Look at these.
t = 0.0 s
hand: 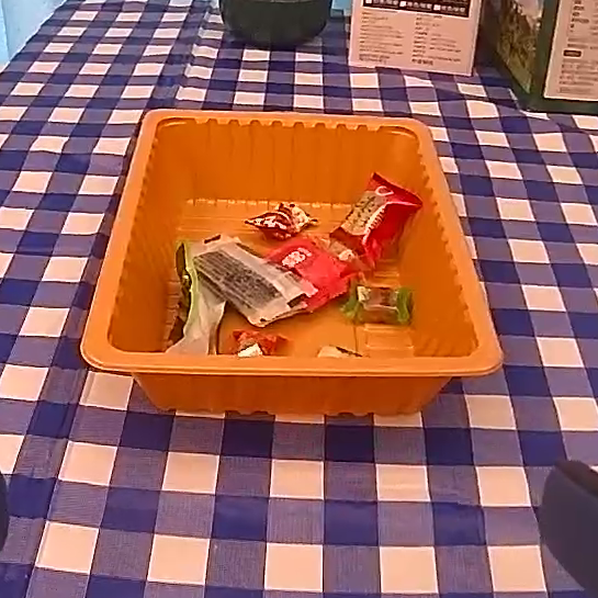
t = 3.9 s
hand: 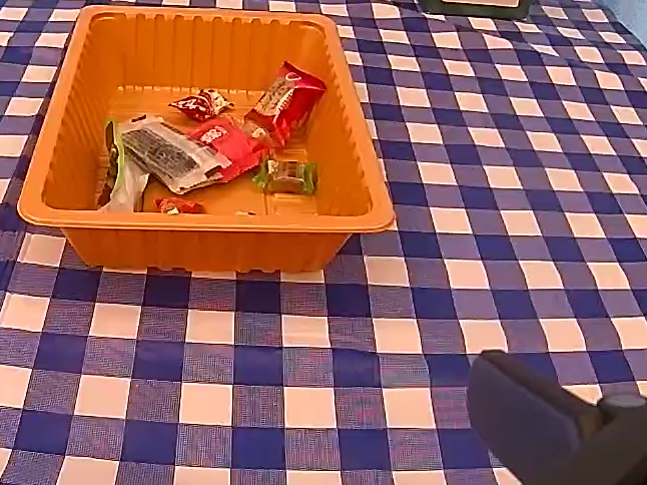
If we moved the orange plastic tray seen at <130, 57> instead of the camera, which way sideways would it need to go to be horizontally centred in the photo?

right

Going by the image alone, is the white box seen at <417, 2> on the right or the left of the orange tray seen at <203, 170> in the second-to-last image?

right

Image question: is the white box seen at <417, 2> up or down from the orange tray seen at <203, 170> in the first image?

up

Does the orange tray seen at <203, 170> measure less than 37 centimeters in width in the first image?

yep

